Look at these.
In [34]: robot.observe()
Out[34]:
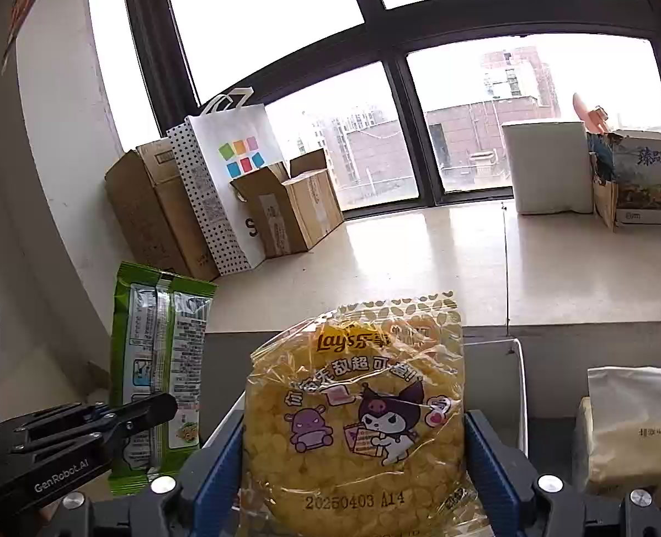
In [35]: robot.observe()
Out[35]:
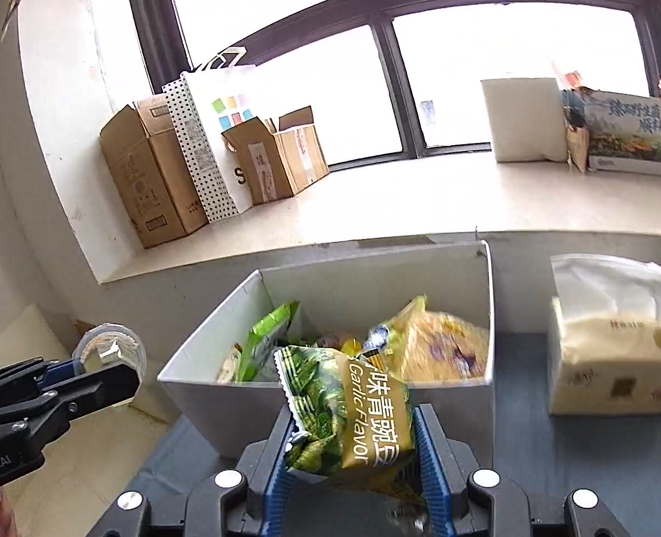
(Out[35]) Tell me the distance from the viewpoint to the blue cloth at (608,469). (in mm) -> 171
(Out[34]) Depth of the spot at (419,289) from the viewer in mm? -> 433
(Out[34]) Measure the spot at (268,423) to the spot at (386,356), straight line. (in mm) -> 44
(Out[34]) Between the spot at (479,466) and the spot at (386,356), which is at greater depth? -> spot at (386,356)
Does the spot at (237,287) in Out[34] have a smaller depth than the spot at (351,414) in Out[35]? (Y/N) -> N
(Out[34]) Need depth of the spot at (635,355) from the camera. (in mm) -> 232
